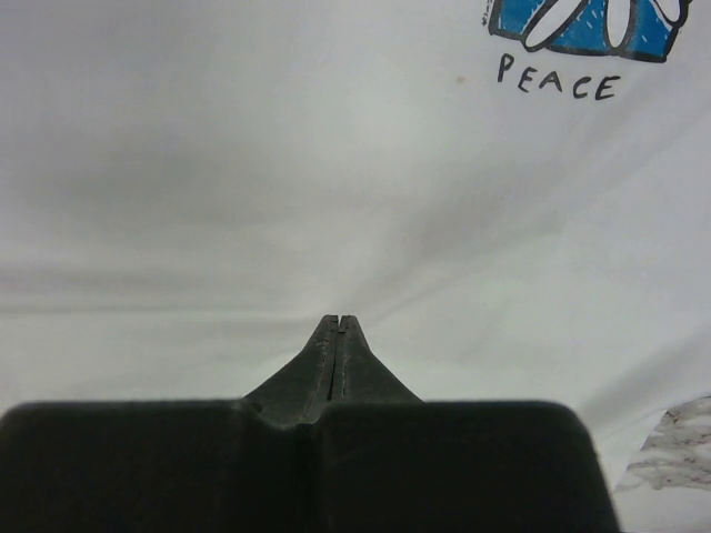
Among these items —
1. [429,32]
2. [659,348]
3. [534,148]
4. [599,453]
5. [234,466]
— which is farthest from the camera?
[599,453]

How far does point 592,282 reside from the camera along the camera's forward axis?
0.215 metres

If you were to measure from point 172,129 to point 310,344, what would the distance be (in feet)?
0.375

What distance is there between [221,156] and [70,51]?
6.4 centimetres

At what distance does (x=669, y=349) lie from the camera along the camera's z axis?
0.787 ft

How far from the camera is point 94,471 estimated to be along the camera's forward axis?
3.1 cm

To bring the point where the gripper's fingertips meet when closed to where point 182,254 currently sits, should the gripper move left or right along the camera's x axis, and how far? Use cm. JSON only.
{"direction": "left", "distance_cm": 7.5}

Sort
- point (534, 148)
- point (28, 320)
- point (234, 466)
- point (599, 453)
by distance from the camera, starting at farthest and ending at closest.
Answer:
point (599, 453)
point (28, 320)
point (534, 148)
point (234, 466)

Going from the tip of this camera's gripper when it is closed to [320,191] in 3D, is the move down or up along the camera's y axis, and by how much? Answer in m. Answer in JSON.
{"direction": "up", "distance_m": 0.053}

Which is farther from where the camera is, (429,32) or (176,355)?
(176,355)

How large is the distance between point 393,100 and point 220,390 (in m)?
0.173

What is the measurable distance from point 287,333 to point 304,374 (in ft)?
0.430

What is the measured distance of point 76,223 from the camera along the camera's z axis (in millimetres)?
190

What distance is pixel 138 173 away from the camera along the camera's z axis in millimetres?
181

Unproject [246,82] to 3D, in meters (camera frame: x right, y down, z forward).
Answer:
(-0.043, -0.072, 0.167)

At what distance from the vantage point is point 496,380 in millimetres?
242

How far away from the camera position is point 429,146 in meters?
0.181

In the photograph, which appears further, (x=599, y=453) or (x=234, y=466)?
(x=599, y=453)

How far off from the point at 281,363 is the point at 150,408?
0.661ft

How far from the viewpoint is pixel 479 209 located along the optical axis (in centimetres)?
19.5

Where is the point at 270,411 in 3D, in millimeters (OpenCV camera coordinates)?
(-15, 24, 72)

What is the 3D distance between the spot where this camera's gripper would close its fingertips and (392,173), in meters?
0.073

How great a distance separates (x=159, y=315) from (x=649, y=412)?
287 mm

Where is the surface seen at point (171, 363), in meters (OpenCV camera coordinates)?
(-0.098, 0.050, 0.228)

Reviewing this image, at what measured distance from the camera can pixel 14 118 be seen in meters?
0.169

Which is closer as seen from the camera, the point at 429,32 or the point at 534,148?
the point at 429,32

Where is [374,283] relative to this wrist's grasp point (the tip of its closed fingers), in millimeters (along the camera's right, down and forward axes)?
(14, -13, 61)
